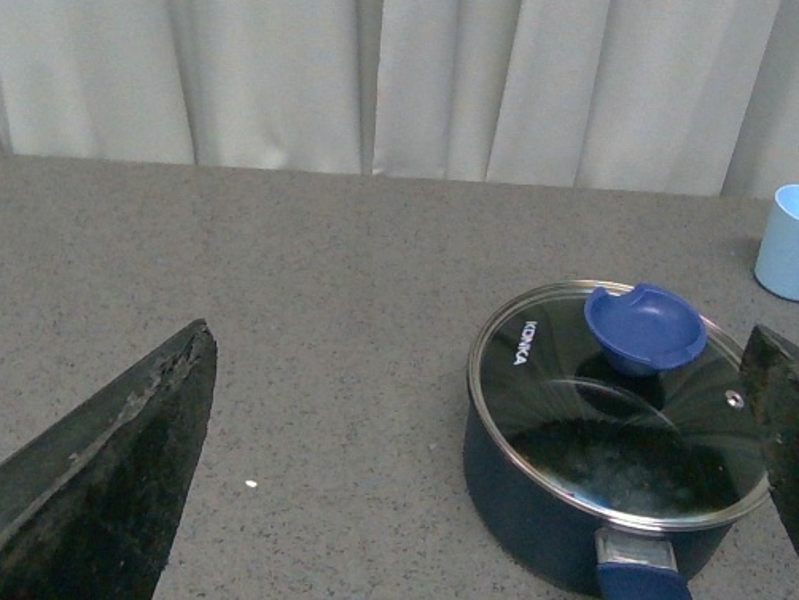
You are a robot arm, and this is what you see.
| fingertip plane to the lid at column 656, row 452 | 13.8 centimetres |
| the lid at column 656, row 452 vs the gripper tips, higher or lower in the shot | lower |
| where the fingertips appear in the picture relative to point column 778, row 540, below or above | above |
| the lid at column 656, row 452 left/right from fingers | 11.0 centimetres right |
